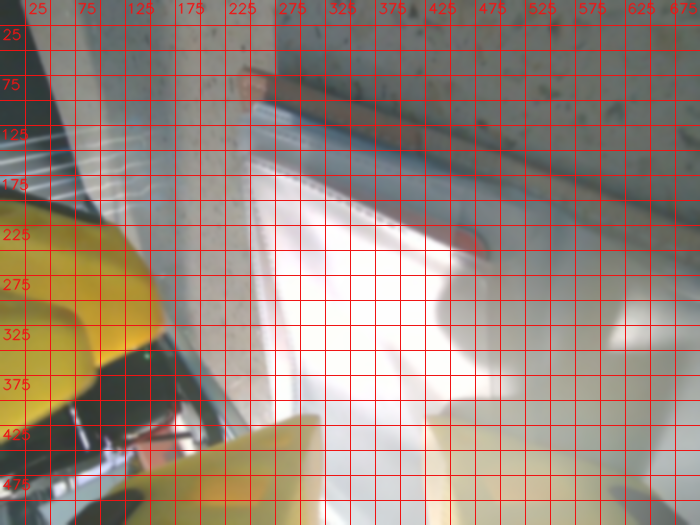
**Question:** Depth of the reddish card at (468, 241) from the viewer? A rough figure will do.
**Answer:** approx. 7 cm

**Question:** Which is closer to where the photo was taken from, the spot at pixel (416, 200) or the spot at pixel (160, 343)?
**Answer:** the spot at pixel (416, 200)

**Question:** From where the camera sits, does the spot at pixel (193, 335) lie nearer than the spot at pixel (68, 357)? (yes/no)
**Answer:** no

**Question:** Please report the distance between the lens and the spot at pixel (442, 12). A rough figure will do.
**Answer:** approx. 7 cm

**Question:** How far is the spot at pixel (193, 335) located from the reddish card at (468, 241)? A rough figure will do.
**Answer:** approx. 27 cm

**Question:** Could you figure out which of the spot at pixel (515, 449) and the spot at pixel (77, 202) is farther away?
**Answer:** the spot at pixel (77, 202)

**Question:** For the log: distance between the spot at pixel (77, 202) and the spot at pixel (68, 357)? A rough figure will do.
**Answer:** approx. 60 cm

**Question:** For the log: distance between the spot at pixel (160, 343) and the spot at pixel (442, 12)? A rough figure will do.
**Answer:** approx. 39 cm

